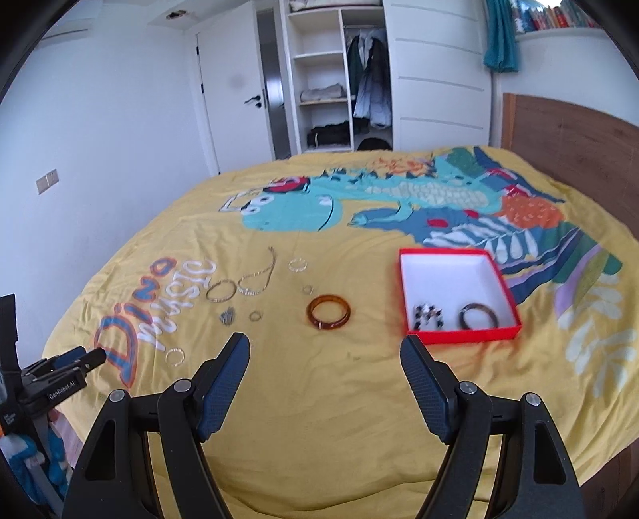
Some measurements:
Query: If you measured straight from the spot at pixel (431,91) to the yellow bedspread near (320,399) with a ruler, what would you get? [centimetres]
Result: 178.3 cm.
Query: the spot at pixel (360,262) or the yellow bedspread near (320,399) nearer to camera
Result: The yellow bedspread near (320,399).
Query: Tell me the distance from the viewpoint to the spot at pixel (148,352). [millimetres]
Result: 359 mm.
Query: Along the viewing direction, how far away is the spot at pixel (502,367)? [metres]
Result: 0.287 m.
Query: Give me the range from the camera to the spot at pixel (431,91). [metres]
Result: 1.190 m.
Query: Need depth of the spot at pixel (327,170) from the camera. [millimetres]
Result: 1017 mm.
